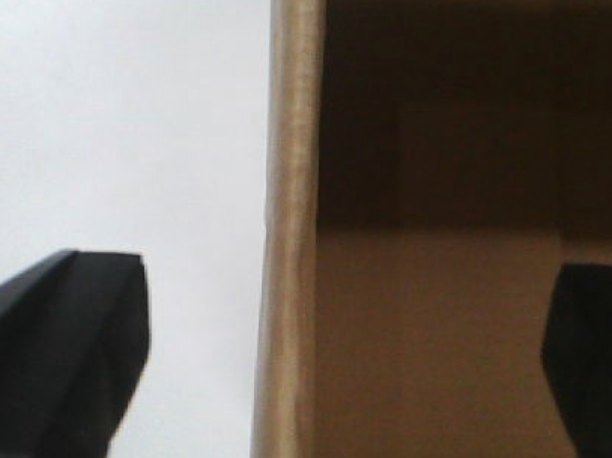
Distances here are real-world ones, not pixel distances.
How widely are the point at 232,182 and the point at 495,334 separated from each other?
0.484 ft

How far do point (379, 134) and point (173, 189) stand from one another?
10.7 centimetres

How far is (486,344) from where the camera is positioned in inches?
14.32

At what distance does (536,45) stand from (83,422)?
1.150ft

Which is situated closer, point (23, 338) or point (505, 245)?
point (23, 338)

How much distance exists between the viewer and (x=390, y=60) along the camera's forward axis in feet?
1.23

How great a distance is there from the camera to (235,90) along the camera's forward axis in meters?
0.39

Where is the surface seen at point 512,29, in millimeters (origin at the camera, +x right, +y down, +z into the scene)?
(110, -107, 387)

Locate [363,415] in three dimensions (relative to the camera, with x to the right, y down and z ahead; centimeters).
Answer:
(2.7, 8.5, 35.5)

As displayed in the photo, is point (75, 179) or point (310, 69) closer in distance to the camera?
point (310, 69)

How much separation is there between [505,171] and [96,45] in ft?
0.74

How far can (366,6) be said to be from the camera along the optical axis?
37.2 centimetres

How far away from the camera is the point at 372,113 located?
0.37m

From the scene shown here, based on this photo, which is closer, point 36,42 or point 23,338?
point 23,338

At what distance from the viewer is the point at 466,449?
35.7 cm

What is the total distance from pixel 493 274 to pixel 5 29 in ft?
0.93

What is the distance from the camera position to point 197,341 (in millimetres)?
339

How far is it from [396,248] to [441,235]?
0.02 meters

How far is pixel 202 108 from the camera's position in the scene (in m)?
0.39

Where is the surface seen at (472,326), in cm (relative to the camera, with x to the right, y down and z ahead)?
(8.1, 4.7, 36.5)

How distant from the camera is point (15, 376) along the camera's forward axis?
0.09 m
